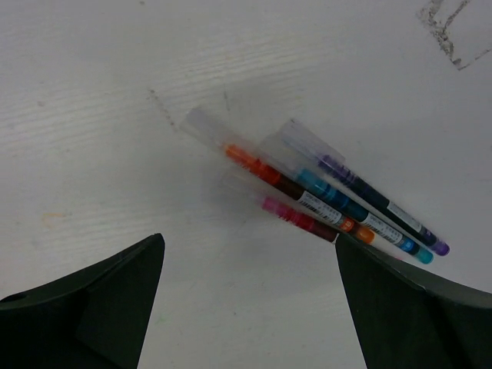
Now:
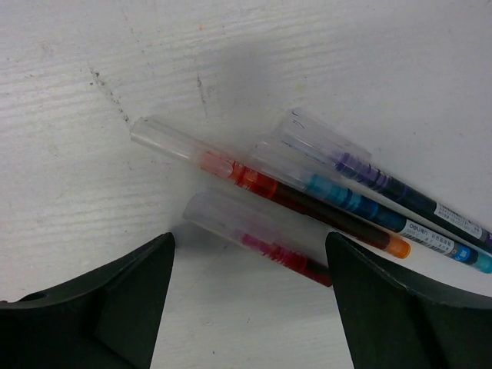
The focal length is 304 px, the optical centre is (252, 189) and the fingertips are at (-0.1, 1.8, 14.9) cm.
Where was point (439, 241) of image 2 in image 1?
[391, 232]
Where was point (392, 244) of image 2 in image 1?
[360, 231]
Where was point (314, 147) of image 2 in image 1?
[304, 147]
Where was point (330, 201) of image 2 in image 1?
[314, 191]
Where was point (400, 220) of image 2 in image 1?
[363, 212]
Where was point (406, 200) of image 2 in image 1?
[367, 195]
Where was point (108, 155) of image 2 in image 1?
[157, 150]
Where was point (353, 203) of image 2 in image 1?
[330, 194]
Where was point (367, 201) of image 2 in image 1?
[341, 195]
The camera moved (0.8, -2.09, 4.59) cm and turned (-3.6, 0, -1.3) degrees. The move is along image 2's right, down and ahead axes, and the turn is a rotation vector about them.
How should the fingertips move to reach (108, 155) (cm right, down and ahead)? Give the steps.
In image 1: (157, 150)
Lens distortion: small
Without the rotation = (157, 150) rotated by (3.6, 0, 1.3) degrees = (157, 128)
Parallax in x = 157 − 108 = 49 px
Pixels from centre = 157 − 252 = -95 px
Depth = (focal length × move right − pixels from centre × move ahead) ÷ parallax = (304 × 0.8 − (-95) × 4.59) ÷ 49 = (243.2 − (-436.05)) ÷ 49 = 679.25 ÷ 49 = 13.9 cm
Right of the camera = (x − centre x) × depth ÷ focal length = (108 − 252) × 13.9 ÷ 304 = -6.6 cm
Down from the camera = (y − centre y) × depth ÷ focal length = (155 − 189) × 13.9 ÷ 304 = -1.6 cm
From the fingertips = (right, down, depth) − fingertips = (-6.6, -1.6, 13.9) − (-0.1, 1.8, 14.9) = (-6.5, -3.4, -1.0) cm
Is that point where the fingertips would close? no
